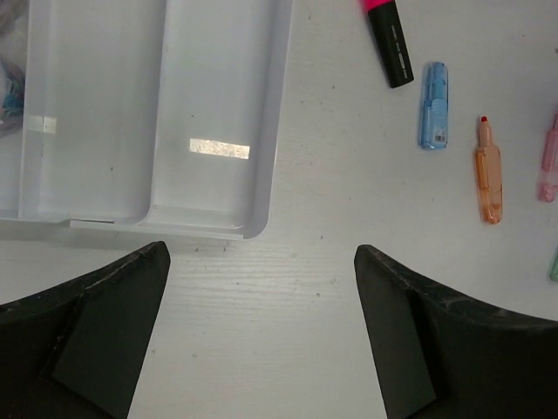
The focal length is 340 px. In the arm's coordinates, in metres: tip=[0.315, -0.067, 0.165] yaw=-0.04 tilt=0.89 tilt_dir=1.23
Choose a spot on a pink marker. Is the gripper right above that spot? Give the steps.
Pink marker: pixel (549, 170)
Going straight down, the gripper lands at: (208, 224)
Gap right in the image ≈ 0.394 m
Gap up in the image ≈ 0.055 m
Image right, in the arm's axes = (cos(yaw), sin(yaw)) = (cos(-0.04), sin(-0.04)) = (0.999, -0.040)
Image up, in the arm's axes = (-sin(yaw), cos(yaw)) = (0.040, 0.999)
Move = gap right × image right + gap up × image up = 0.394 × (0.999, -0.040) + 0.055 × (0.040, 0.999) = (0.396, 0.039) m
New position = tip + move = (0.315, -0.067) + (0.396, 0.039) = (0.711, -0.028) m
Length of the move = √(0.396² + 0.039²) = 0.398 m
Lined up (within 0.02 m)? 0.398 ≥ 0.02, so no
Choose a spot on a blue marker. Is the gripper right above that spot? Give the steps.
Blue marker: pixel (434, 106)
Going straight down, the gripper lands at: (208, 224)
Gap right in the image ≈ 0.218 m
Gap up in the image ≈ 0.112 m
Image right, in the arm's axes = (cos(yaw), sin(yaw)) = (cos(-0.04), sin(-0.04)) = (0.999, -0.040)
Image up, in the arm's axes = (-sin(yaw), cos(yaw)) = (0.040, 0.999)
Move = gap right × image right + gap up × image up = 0.218 × (0.999, -0.040) + 0.112 × (0.040, 0.999) = (0.222, 0.103) m
New position = tip + move = (0.315, -0.067) + (0.222, 0.103) = (0.537, 0.036) m
Length of the move = √(0.222² + 0.103²) = 0.245 m
Lined up (within 0.02 m)? 0.245 ≥ 0.02, so no
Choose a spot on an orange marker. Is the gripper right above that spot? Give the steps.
Orange marker: pixel (486, 154)
Going straight down, the gripper lands at: (208, 224)
Gap right in the image ≈ 0.291 m
Gap up in the image ≈ 0.069 m
Image right, in the arm's axes = (cos(yaw), sin(yaw)) = (cos(-0.04), sin(-0.04)) = (0.999, -0.040)
Image up, in the arm's axes = (-sin(yaw), cos(yaw)) = (0.040, 0.999)
Move = gap right × image right + gap up × image up = 0.291 × (0.999, -0.040) + 0.069 × (0.040, 0.999) = (0.293, 0.057) m
New position = tip + move = (0.315, -0.067) + (0.293, 0.057) = (0.608, -0.010) m
Length of the move = √(0.293² + 0.057²) = 0.298 m
Lined up (within 0.02 m)? 0.298 ≥ 0.02, so no
